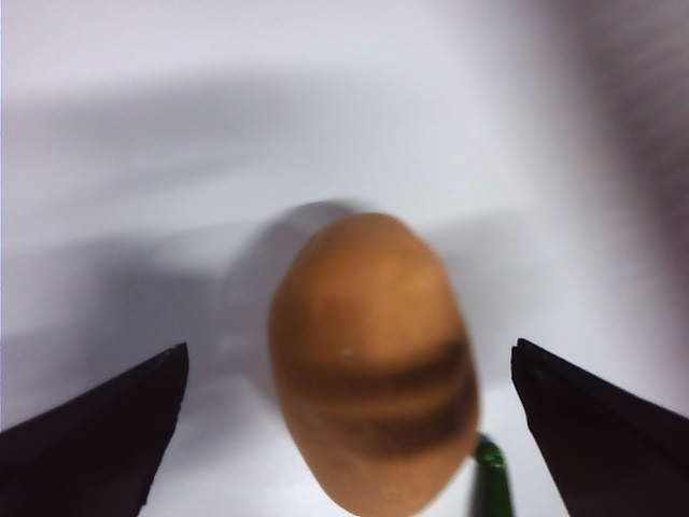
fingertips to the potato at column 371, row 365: 0.007 meters
